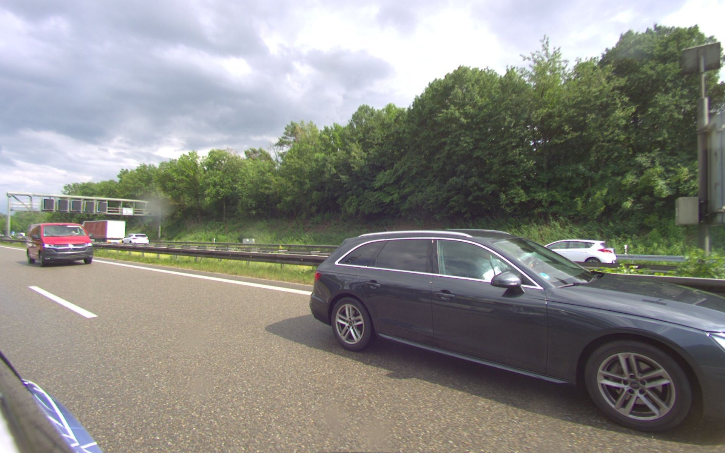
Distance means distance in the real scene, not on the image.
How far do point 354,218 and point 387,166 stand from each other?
7.76 metres

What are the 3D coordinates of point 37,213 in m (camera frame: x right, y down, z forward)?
(-52.40, -1.94, 61.74)

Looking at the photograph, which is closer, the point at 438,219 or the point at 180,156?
the point at 438,219

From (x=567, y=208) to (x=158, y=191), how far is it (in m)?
72.5

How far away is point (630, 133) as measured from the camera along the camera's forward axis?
30586mm

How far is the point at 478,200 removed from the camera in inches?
1481

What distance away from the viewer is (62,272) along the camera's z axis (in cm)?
1439

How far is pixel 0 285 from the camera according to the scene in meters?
10.9

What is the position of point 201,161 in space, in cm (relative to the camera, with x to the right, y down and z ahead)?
(-3000, -1193, 7253)

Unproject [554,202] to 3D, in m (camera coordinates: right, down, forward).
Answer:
(17.96, -2.04, 34.33)

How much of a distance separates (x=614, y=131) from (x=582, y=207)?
6.21m

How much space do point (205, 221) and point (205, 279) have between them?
69.6 meters

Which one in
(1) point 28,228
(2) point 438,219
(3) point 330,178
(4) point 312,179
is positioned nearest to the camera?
(1) point 28,228

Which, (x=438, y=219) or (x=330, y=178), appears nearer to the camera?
(x=438, y=219)

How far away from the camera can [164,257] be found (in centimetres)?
2044

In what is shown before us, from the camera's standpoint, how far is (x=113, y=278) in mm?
12091

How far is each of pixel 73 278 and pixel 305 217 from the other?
4235 centimetres

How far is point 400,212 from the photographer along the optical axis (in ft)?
136

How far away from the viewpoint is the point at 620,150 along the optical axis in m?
31.1

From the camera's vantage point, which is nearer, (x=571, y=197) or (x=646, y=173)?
(x=646, y=173)

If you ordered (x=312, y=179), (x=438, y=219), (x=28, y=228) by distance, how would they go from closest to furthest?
(x=28, y=228)
(x=438, y=219)
(x=312, y=179)

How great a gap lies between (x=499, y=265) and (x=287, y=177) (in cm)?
5580

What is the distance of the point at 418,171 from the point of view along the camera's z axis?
40992mm
